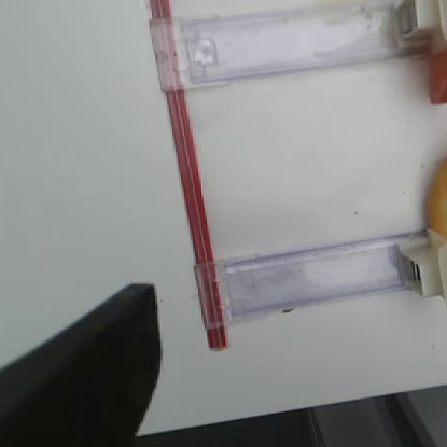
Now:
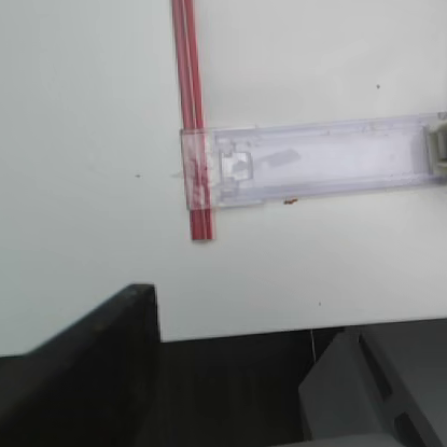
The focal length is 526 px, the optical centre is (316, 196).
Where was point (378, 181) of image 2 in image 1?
[360, 289]
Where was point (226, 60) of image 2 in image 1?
[227, 201]
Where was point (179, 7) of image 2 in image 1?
[183, 160]
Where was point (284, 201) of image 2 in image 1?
[283, 311]
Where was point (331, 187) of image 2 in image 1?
[321, 297]
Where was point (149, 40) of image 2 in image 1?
[160, 190]
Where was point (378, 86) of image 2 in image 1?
[356, 213]
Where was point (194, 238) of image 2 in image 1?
[211, 346]
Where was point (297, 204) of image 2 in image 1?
[294, 311]
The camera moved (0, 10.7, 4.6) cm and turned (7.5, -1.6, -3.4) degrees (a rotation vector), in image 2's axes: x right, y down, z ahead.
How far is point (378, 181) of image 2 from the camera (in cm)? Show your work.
Match in image 1: (360, 289)
Lens distortion: small
With the camera's turn undone = (360, 289) rotated by (-7.5, 1.6, 3.4) degrees = (369, 365)
Disparity in y = 365 - 181 = 184 px
Pixels from centre = 365 - 196 = 169 px
Depth = (focal length × move down - pixels from centre × move ahead) / disparity = (526 × 10.7 - 169 × 4.6) / 184 = (5628.2 - 777.4) / 184 = 4850.8 / 184 = 26.4 cm
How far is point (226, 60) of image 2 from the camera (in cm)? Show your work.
Match in image 1: (227, 201)
Lens distortion: small
With the camera's turn undone = (227, 201) rotated by (-7.5, 1.6, 3.4) degrees = (239, 265)
Disparity in y = 265 - 60 = 205 px
Pixels from centre = 265 - 196 = 69 px
Depth = (focal length × move down - pixels from centre × move ahead) / disparity = (526 × 10.7 - 69 × 4.6) / 205 = (5628.2 - 317.4) / 205 = 5310.8 / 205 = 25.9 cm
